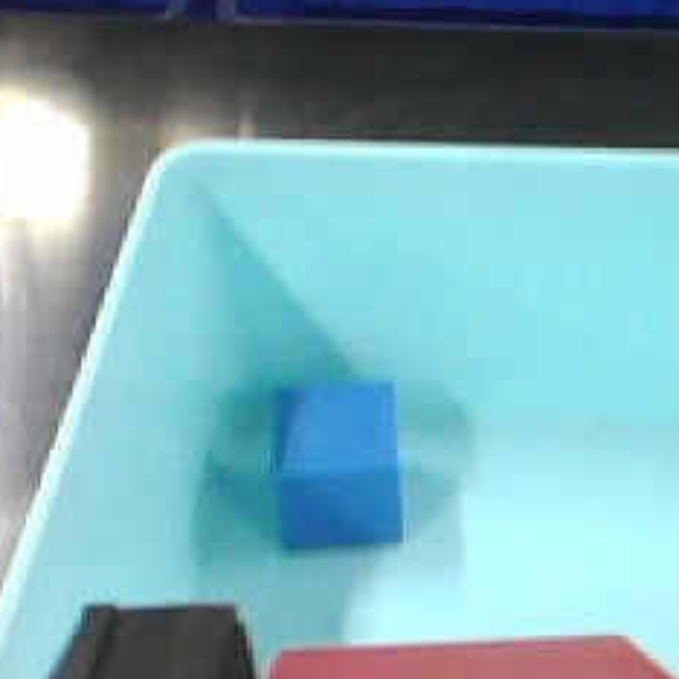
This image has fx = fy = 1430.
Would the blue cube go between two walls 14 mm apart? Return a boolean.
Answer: False
